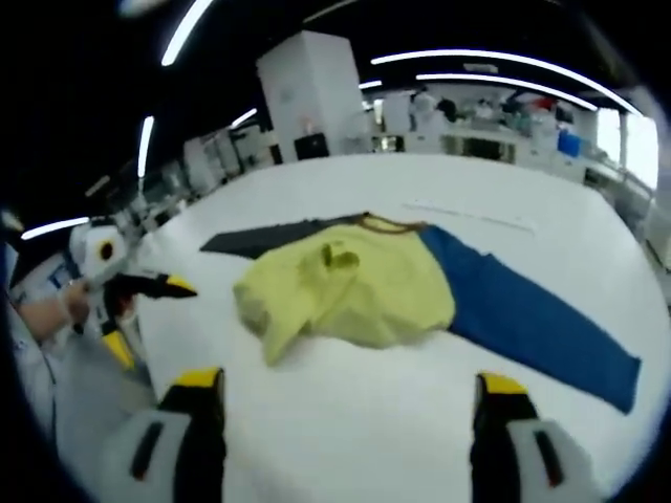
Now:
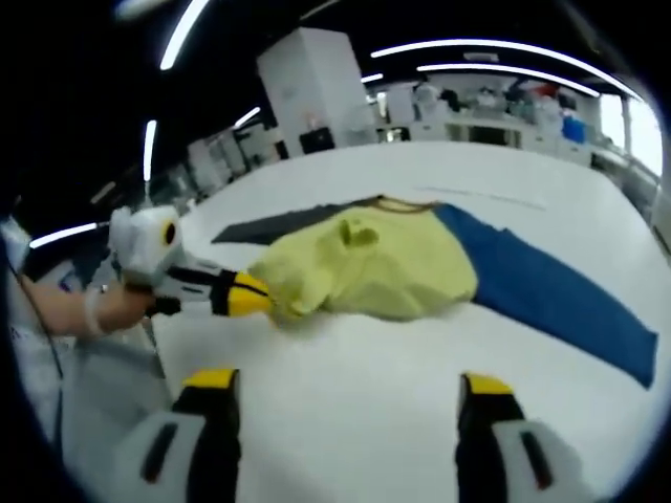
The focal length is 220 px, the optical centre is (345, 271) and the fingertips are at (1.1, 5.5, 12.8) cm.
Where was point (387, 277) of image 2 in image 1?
[365, 304]
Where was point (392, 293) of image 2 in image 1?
[370, 321]
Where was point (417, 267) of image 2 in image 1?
[396, 293]
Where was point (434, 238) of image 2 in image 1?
[417, 262]
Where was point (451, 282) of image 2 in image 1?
[427, 312]
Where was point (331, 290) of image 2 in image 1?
[312, 313]
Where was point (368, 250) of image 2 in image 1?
[349, 274]
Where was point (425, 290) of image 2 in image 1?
[401, 320]
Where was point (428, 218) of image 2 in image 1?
[412, 240]
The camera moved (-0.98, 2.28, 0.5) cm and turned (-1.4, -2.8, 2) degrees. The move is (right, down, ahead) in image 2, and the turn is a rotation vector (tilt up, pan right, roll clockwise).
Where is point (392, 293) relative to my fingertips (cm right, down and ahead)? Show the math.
Same point in image 1: (370, 321)
Lens distortion: small
With the camera's turn undone = (370, 321) rotated by (1.4, 2.8, -2) degrees = (382, 315)
Disparity in y = 315 - 293 = 22 px
Pixels from centre = 315 - 271 = 44 px
Depth = (focal length * move down - pixels from centre * move ahead) / disparity = (220 * 2.28 - 44 * 0.5) / 22 = (501.6 - 22) / 22 = 479.6 / 22 = 21.8 cm
Right of the camera ≈ 4.8 cm
Down from the camera ≈ 2.3 cm
Offset = (right, down, depth) - fingertips = (4.8, 2.3, 21.8) - (1.1, 5.5, 12.8) = (3.7, -3.2, 9.0) cm
If I closed now, would that point be between the fingertips? no
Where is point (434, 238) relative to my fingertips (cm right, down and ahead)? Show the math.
Same point in image 1: (417, 262)
Lens distortion: too large to triangulate
Depth ≈ 28.6 cm
Right of the camera ≈ 12.4 cm
Down from the camera ≈ -4.6 cm
Offset = (right, down, depth) - fingertips = (12.4, -4.6, 28.6) - (1.1, 5.5, 12.8) = (11.3, -10.1, 15.8) cm
If I closed now, would that point be between the fingertips? no
